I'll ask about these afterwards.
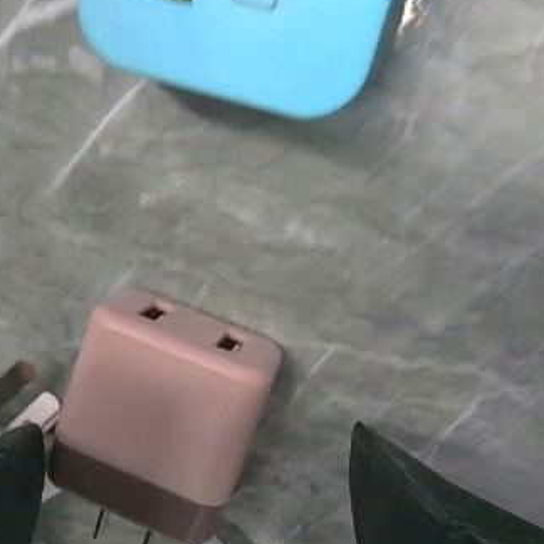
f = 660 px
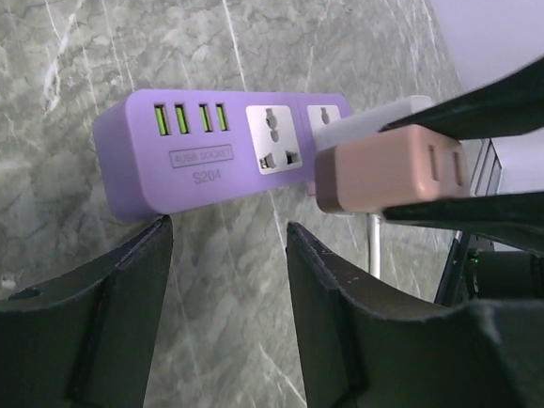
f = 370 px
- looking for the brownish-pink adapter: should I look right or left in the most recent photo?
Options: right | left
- right
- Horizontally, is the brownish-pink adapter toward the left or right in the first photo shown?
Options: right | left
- left
